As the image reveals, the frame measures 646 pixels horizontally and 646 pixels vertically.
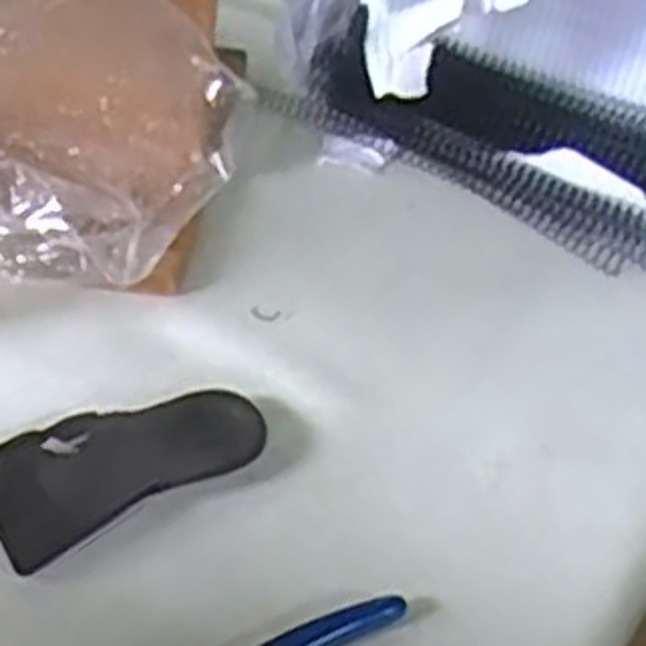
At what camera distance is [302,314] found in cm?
55.4

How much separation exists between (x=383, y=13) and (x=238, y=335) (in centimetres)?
20.2

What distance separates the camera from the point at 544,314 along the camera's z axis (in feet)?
1.867

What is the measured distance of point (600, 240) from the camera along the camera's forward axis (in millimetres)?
601

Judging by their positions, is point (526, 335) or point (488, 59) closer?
point (526, 335)

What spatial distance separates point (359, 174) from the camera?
2.055 feet

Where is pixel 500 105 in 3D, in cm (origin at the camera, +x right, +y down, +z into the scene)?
(9.8, -12.1, 64.9)

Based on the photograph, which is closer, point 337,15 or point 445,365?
point 445,365

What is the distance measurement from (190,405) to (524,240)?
213 mm

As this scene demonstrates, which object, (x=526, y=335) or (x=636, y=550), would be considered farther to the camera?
(x=526, y=335)

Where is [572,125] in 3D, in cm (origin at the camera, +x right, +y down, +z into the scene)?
(13.5, -10.7, 63.6)

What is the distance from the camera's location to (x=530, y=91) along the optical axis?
2.166 feet

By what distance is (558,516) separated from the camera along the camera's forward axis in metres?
0.490

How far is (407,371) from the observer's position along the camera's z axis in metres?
0.534

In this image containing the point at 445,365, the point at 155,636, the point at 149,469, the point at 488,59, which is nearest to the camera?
the point at 155,636

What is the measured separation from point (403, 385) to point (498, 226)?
124 mm

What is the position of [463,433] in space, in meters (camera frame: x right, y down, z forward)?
(0.062, 0.049, 0.513)

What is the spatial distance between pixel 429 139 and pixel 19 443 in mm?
294

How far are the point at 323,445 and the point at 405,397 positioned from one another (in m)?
0.049

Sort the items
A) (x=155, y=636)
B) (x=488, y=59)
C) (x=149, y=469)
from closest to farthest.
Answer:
(x=155, y=636) < (x=149, y=469) < (x=488, y=59)

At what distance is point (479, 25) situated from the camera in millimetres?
678

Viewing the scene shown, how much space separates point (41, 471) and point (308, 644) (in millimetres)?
128

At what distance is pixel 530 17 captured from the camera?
0.685m
